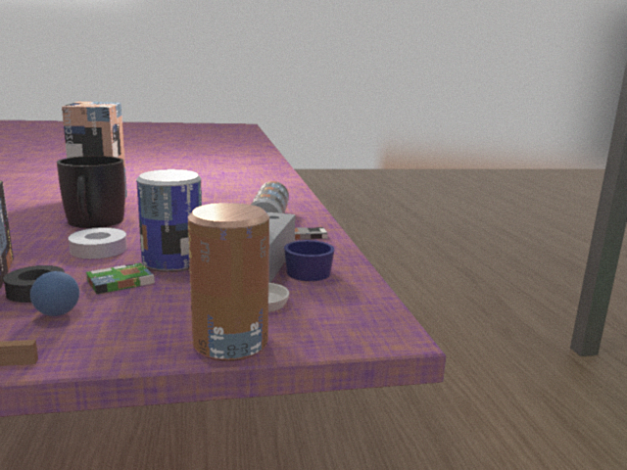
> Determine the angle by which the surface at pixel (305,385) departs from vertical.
0 deg.
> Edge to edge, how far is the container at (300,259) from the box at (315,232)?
0.103 meters.
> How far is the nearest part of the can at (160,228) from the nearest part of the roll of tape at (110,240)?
0.042 meters.
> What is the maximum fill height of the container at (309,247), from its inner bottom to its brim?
0.030 meters.
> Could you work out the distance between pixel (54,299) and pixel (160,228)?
0.150 meters.
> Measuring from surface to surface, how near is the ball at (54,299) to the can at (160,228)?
0.110 meters.
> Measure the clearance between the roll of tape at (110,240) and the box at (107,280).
0.066 meters.
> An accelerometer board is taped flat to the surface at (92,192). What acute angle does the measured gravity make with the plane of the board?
2 deg.
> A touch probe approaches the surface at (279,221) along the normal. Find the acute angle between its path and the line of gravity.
2 deg.
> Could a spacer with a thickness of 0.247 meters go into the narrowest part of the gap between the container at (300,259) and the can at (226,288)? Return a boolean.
False
